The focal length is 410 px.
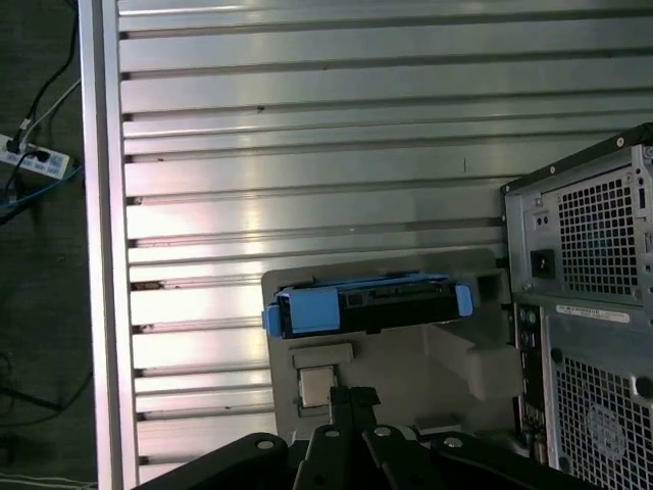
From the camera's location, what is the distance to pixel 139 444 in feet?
1.213

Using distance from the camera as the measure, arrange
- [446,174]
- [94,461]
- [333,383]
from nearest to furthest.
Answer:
1. [333,383]
2. [446,174]
3. [94,461]

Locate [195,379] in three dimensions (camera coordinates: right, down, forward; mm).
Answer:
(-119, 120, 374)

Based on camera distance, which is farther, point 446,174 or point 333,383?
point 446,174

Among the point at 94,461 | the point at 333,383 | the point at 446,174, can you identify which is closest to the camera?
the point at 333,383

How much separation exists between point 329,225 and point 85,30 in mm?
298

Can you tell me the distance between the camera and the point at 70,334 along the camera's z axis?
1187 millimetres

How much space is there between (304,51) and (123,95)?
0.583 feet

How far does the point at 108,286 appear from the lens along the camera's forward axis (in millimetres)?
376

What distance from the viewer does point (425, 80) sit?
390 mm

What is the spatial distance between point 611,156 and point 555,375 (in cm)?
16.7

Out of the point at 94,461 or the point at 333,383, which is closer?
the point at 333,383

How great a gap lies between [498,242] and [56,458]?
54.54 inches

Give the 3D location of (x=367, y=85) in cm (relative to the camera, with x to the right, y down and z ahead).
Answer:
(4.2, -15.8, 38.9)

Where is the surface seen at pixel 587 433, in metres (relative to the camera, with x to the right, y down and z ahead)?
(0.181, 0.126, 0.276)

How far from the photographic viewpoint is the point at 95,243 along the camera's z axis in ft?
1.226

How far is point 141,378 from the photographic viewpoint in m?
0.372

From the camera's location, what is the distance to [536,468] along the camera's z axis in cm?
9.5

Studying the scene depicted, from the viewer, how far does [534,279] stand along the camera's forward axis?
35.6 cm

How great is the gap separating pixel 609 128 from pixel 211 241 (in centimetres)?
40.1

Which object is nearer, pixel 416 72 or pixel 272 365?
pixel 272 365

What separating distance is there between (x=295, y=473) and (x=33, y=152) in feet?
4.641

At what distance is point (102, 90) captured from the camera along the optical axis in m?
0.383
